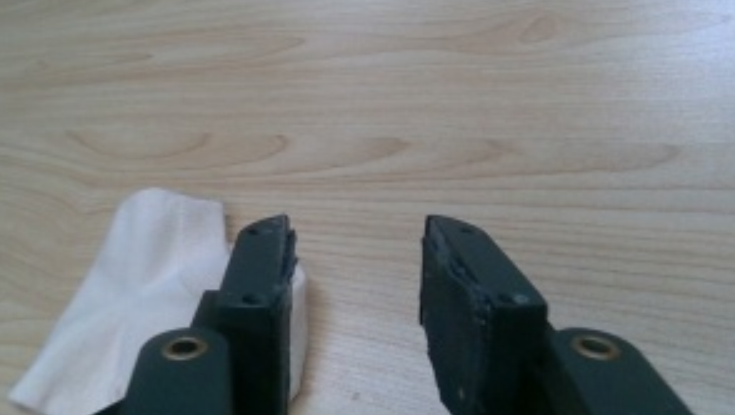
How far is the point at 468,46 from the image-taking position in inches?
8.72

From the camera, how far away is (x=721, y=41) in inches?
7.37

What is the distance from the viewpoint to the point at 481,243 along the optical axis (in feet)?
0.303

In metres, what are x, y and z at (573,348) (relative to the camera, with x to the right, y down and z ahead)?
(0.027, 0.019, 0.073)

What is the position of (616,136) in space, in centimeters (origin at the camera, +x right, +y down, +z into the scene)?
(7.6, -2.2, 17.7)

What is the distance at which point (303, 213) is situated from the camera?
19.5cm

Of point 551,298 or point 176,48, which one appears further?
point 176,48

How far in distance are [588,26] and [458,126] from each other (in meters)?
0.061

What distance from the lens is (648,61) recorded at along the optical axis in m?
0.191

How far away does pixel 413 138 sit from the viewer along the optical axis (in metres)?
0.201

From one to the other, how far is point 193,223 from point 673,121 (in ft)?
0.532

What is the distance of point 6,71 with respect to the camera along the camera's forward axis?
34.9 cm

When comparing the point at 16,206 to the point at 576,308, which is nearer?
the point at 576,308

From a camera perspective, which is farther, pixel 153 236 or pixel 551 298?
pixel 153 236

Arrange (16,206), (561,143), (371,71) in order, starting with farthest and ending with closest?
(16,206), (371,71), (561,143)

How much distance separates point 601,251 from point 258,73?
6.69 inches

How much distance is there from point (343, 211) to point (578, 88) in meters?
0.089

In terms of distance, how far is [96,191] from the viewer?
24.1 centimetres

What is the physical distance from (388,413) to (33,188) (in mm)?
216

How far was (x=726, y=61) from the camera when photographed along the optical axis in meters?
0.182

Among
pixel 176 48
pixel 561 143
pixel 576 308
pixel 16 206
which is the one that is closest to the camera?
pixel 576 308

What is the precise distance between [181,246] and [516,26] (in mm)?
154

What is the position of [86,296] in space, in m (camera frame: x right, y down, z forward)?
(-0.105, 0.033, 0.192)
